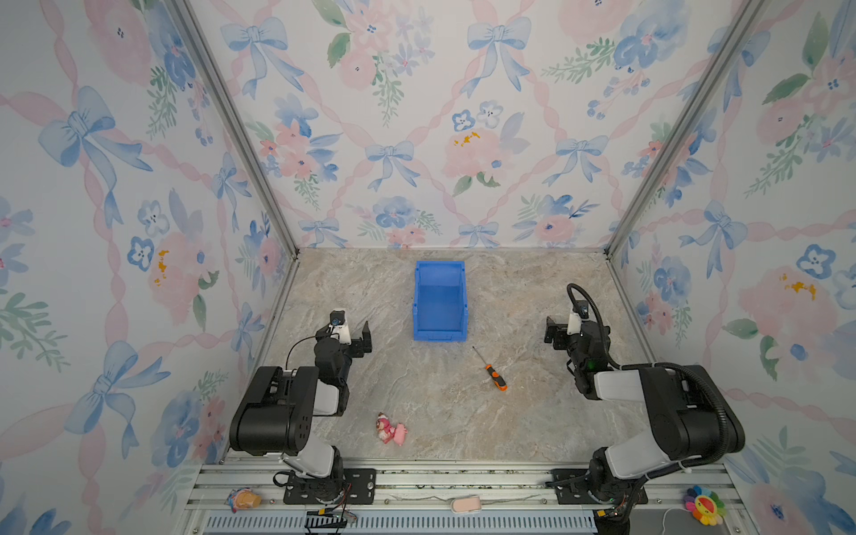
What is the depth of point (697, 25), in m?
0.740
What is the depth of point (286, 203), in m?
1.106
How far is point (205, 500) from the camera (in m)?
0.743
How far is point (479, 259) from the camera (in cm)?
120.0
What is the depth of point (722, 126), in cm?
79.0
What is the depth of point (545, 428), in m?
0.840
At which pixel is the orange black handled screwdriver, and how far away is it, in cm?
(493, 373), 91.6 cm
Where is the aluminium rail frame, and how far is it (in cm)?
(229, 496), 72.7 cm
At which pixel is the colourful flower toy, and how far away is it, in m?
(706, 506), 0.715 m
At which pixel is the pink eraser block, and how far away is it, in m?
(464, 504), 0.711 m
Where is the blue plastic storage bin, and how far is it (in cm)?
(440, 311), 108.6 cm
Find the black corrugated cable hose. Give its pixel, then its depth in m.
(706, 384), 0.494 m
